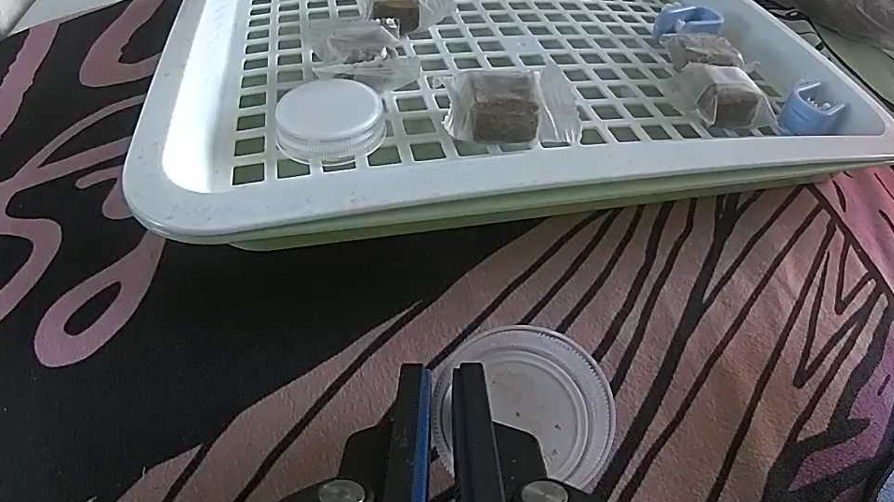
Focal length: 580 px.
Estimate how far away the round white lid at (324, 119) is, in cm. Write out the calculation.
Physical size: about 3.7 cm
Edge pixels: (275, 124), (383, 115)
Size in pixels = sqrt((383 - 275)^2 + (124 - 115)^2) = 108 px
Distance from the camera = focal length * physical size / size in pixels = 580 * 3.7 / 108 = 19.9 cm
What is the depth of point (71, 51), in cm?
27.5
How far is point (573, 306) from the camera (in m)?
0.169
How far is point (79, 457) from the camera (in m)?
0.123
